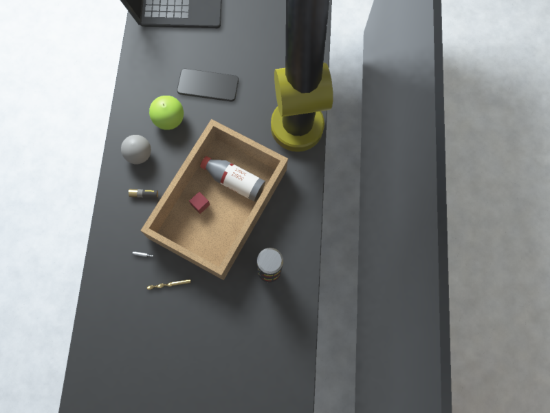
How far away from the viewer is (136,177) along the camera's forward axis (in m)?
1.229

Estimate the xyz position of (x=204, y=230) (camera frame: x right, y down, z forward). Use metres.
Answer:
(-0.162, 0.056, 1.194)

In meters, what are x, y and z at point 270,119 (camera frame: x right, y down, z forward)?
(-0.011, -0.214, 1.280)

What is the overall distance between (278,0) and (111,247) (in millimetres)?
768

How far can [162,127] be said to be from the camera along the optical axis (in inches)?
48.20

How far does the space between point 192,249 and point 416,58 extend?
75.2 cm

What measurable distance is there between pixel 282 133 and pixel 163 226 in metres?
0.350

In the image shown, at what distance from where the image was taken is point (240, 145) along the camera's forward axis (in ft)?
3.988

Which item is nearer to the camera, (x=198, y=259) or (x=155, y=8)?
(x=198, y=259)

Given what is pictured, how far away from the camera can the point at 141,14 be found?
133.8 cm

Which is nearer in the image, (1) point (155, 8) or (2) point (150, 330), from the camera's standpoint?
(2) point (150, 330)

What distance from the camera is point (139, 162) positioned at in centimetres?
120.2

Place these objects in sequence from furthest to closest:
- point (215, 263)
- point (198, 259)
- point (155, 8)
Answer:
point (155, 8), point (215, 263), point (198, 259)

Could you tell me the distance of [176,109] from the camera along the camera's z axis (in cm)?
120.9

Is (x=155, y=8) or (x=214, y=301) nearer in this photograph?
(x=214, y=301)

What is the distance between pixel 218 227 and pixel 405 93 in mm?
658

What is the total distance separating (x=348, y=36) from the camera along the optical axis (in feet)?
7.443

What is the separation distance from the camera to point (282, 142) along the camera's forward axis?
1.230 metres

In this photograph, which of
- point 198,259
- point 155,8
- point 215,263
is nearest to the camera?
point 198,259

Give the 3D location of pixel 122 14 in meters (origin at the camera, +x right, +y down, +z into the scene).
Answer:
(-0.664, -0.835, 2.267)

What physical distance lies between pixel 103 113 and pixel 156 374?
134.1cm

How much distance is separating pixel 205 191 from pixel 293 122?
10.23 inches

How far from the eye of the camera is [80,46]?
87.31 inches
